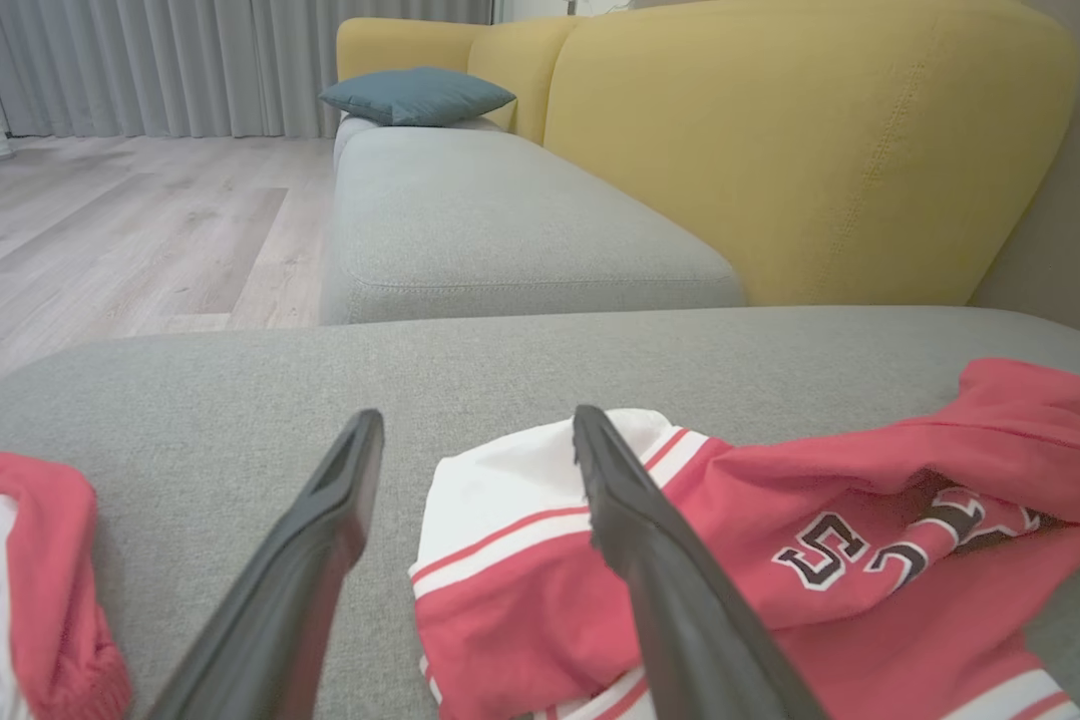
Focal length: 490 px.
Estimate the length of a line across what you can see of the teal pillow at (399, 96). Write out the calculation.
True span ≈ 66.2 cm
Edges: (319, 96), (514, 96)
Apparent span = 514 - 319 = 195 px
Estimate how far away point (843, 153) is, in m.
0.56
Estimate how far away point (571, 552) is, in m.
0.17
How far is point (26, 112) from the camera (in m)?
2.87
